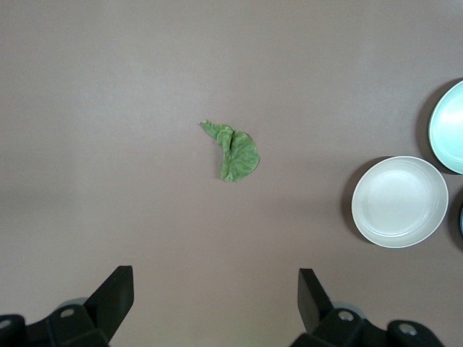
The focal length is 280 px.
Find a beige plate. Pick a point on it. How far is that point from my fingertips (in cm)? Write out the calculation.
Where the fingertips would meet: pixel (216, 282), depth ≈ 16.4 cm
Beige plate: pixel (399, 201), depth ≈ 59.7 cm
Forward = object depth - fingertip depth = 59.7 - 16.4 = 43.3 cm
Right of the fingertips ≈ 36.6 cm
Down from the fingertips ≈ -0.9 cm
Distance = √(forward² + right² + down²) = √(43.3² + 36.6² + (-0.9)²) = 56.7 cm
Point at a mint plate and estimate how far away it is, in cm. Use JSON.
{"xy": [450, 127], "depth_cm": 56.9}
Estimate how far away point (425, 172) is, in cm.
58.1
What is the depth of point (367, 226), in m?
0.60
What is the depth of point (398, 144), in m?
0.59
